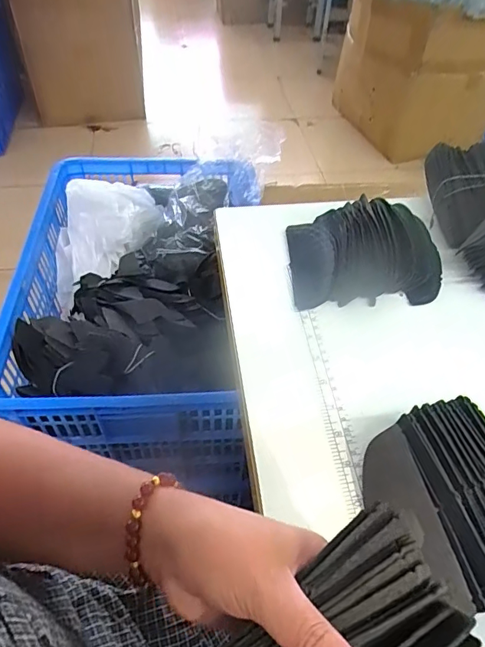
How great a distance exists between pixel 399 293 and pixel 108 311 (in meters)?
0.44

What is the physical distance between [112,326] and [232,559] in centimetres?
50.8

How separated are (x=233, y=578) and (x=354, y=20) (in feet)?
7.69

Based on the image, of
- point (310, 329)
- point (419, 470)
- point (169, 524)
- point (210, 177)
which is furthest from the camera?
point (210, 177)

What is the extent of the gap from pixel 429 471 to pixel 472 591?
74 mm

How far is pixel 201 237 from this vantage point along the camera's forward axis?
87.1 centimetres

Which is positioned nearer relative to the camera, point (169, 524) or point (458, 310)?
point (169, 524)

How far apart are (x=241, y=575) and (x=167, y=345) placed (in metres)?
0.50

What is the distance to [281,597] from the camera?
0.726 ft

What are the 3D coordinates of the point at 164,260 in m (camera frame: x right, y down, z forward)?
(-0.147, -0.120, 0.884)

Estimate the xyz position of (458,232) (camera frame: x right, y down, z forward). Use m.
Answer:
(0.240, -0.100, 0.519)

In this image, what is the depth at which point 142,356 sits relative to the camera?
0.69 metres

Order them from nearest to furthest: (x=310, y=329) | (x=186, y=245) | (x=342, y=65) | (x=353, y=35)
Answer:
(x=310, y=329) → (x=186, y=245) → (x=353, y=35) → (x=342, y=65)

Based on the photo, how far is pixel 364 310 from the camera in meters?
0.47

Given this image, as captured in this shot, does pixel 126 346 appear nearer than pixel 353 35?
Yes

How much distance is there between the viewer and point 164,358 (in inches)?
27.55

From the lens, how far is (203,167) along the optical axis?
93.2cm

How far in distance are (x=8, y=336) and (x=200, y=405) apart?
0.30 meters

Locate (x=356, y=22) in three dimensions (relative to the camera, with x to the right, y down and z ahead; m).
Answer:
(0.491, -1.294, 2.012)

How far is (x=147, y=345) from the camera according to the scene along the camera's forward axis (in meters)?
0.70

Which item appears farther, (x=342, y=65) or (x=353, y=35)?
(x=342, y=65)

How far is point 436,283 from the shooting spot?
0.48m

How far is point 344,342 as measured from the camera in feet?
1.45
